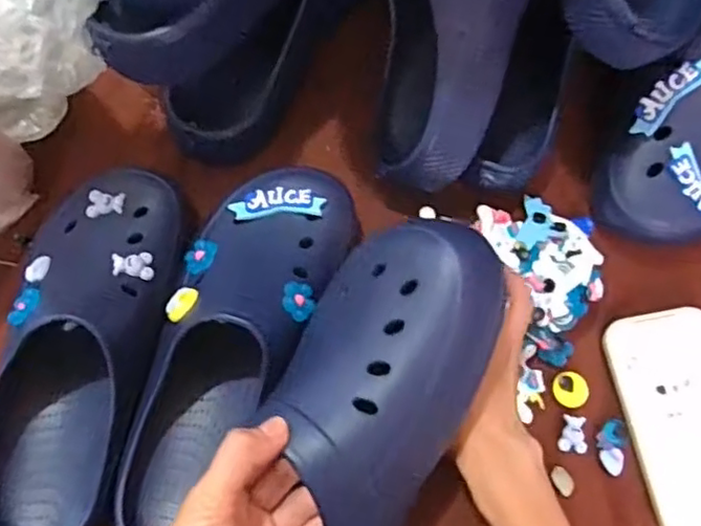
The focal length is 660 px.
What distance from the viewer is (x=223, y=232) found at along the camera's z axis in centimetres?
45.1

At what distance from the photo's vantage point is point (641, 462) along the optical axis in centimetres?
46.3

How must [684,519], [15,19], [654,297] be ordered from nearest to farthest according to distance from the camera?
[15,19] < [684,519] < [654,297]

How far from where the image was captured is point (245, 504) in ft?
1.116

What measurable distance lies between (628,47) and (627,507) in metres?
0.307

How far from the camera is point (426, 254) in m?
0.358

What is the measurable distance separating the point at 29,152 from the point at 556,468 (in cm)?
46.5

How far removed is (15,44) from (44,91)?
2.8 cm

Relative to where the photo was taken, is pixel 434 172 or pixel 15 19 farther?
pixel 434 172

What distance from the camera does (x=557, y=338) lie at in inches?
19.12

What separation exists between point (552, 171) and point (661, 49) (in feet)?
0.485

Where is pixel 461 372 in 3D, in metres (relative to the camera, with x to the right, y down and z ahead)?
(0.061, 0.060, 0.359)

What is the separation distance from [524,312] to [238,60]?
0.275 metres

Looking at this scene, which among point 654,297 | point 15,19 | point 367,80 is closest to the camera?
point 15,19

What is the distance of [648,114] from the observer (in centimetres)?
46.7

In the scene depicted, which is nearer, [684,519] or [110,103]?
[684,519]

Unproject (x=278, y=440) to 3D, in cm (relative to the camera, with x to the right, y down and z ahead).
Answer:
(-3.5, 8.6, 31.9)

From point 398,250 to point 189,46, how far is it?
18.3 cm

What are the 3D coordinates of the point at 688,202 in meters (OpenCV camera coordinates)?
(0.241, -0.043, 0.468)

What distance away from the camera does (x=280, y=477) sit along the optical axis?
347mm

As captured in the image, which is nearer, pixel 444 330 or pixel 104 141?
pixel 444 330

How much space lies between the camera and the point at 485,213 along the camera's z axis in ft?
1.678

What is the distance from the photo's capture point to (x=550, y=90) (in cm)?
50.7
